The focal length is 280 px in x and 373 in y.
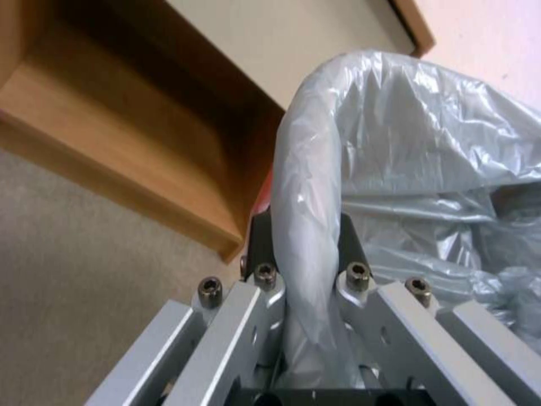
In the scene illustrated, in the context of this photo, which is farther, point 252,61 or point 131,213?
point 131,213

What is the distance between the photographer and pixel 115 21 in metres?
0.520

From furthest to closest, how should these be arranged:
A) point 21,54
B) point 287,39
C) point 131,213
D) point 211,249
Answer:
point 211,249 → point 131,213 → point 21,54 → point 287,39

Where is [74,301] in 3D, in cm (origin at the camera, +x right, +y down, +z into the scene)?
(-25.5, 9.5, 35.2)

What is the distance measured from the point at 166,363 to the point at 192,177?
44.4 centimetres

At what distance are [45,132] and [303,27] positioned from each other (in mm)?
336

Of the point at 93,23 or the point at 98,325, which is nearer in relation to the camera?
the point at 98,325

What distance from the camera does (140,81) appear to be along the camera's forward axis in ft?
1.642

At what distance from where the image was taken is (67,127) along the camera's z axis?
0.368 m

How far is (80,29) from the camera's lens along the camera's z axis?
1.477ft

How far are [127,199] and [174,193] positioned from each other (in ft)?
0.244

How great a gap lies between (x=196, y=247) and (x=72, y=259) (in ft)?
0.654

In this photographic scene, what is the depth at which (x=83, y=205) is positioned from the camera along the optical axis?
40.9 centimetres

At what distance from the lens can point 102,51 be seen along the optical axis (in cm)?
46.6

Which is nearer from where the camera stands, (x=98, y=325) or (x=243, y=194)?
(x=98, y=325)

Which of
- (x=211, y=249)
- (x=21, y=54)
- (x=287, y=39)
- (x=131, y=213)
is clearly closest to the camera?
(x=287, y=39)

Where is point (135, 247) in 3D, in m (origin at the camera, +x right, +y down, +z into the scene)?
(-0.218, 0.052, 0.439)

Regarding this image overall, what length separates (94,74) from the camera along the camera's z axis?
435 mm

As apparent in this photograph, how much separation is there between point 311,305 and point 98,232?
419mm

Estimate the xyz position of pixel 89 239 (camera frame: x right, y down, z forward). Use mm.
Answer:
(-265, 38, 395)

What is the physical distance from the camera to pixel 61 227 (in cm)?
37.6

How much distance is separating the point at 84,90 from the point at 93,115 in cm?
3.7

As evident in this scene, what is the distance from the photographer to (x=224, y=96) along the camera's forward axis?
661 millimetres
